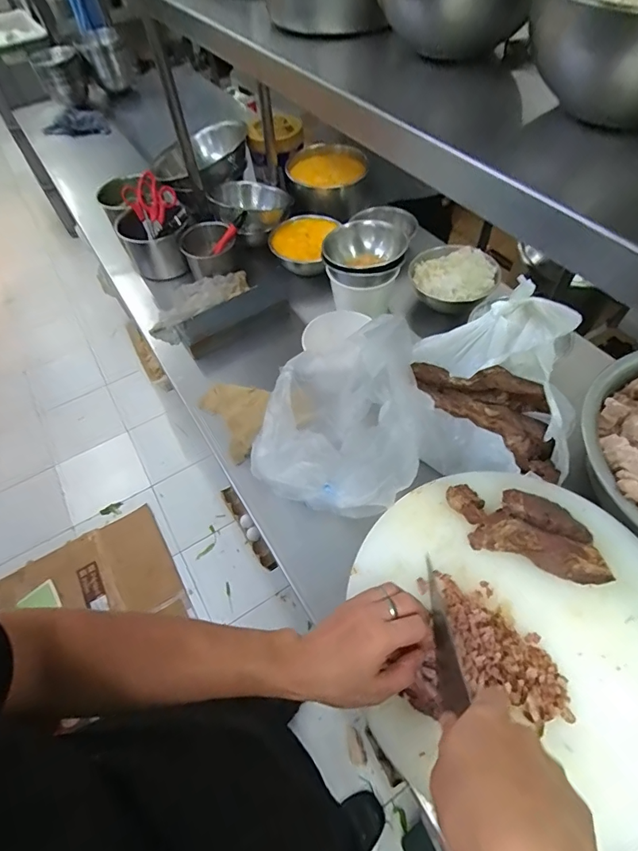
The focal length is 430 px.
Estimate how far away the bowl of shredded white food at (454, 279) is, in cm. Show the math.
Opposite edges: (408, 275), (500, 275)
Actual size: about 18.1 cm
Size in the image = 500 - 408 = 92 px
Depth = focal length * actual size / size in the image = 430 * 18.1 / 92 = 84.6 cm
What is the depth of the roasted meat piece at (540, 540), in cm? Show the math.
Opposite edges: (447, 503), (599, 554)
Actual size: about 18.5 cm
Size in the image = sqrt((599 - 447)^2 + (554 - 503)^2) = 160 px
Depth = focal length * actual size / size in the image = 430 * 18.5 / 160 = 49.7 cm
